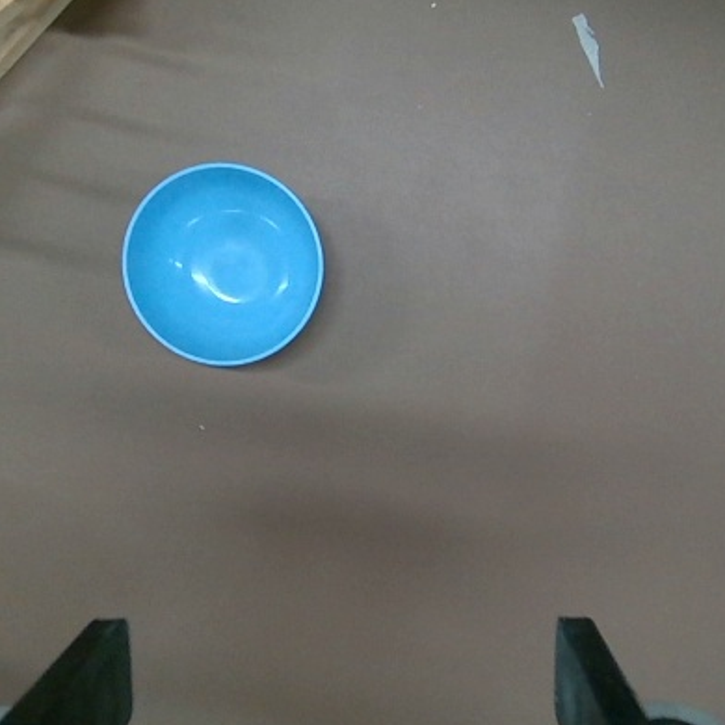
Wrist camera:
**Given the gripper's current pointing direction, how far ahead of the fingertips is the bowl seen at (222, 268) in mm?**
365 mm.

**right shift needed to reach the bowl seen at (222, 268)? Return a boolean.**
False

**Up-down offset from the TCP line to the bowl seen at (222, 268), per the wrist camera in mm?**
98 mm up.

